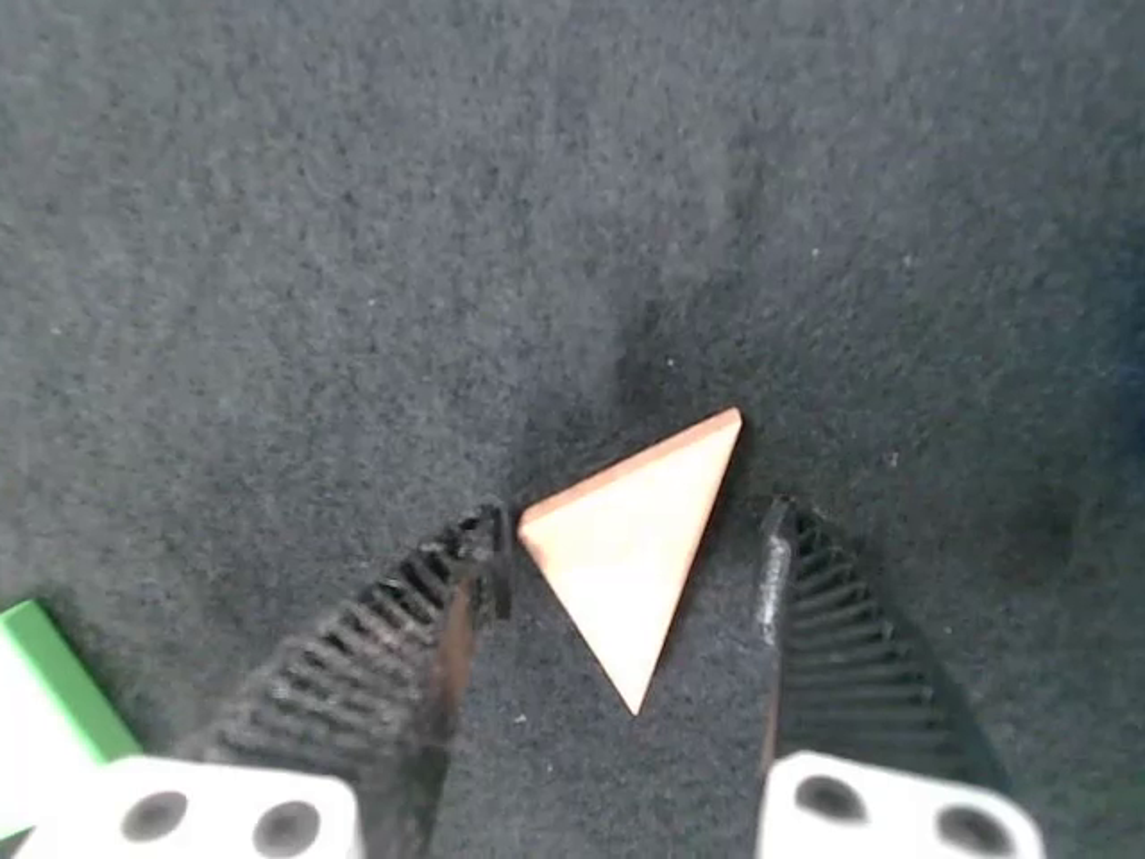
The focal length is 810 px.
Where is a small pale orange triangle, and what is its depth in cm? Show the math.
Pixel: (630, 546)
Opposite edges: (533, 506), (692, 563)
Size in the image = √((692 - 533)² + (563 - 506)²) = 169 px
True size ≈ 2.5 cm
Depth = focal length · true size / size in the image = 810 · 2.5 / 169 = 12.0 cm
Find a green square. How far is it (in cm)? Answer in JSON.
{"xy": [45, 718], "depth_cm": 13.9}
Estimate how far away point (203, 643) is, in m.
0.143
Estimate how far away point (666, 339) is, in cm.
11.6
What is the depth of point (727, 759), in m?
0.139
